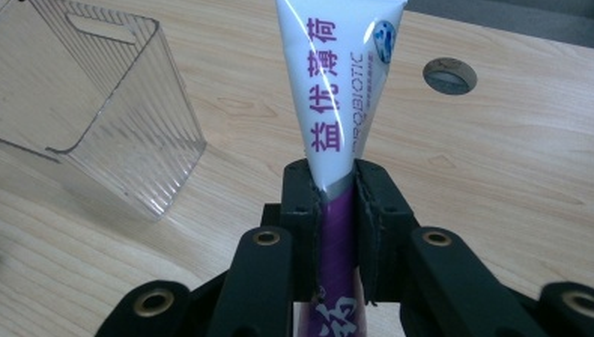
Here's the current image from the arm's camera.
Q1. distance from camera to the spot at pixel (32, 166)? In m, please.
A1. The depth is 0.211m.

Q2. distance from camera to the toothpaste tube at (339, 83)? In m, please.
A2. The depth is 0.085m.

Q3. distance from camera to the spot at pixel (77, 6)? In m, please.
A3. The depth is 0.200m.

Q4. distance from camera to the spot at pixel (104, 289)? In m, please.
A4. The depth is 0.227m.

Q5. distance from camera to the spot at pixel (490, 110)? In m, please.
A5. The depth is 0.283m.

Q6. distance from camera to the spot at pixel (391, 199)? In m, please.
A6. The depth is 0.082m.

